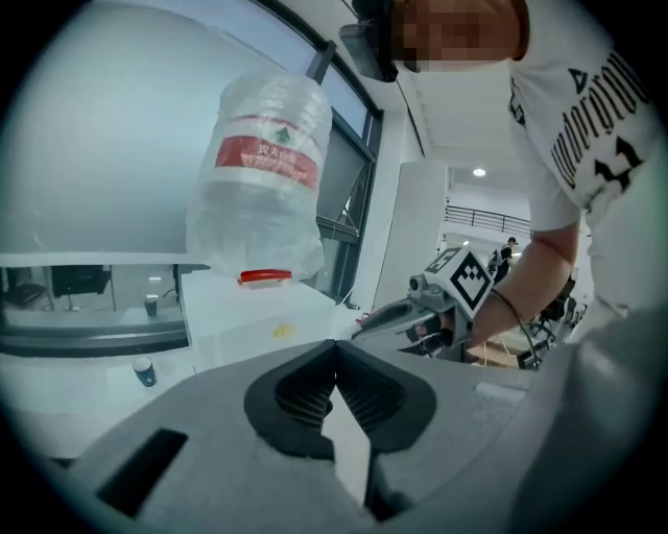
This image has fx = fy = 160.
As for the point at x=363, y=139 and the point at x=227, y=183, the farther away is the point at x=363, y=139.
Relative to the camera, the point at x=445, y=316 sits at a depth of 16.3 cm.
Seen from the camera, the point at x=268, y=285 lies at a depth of 30.3 cm.
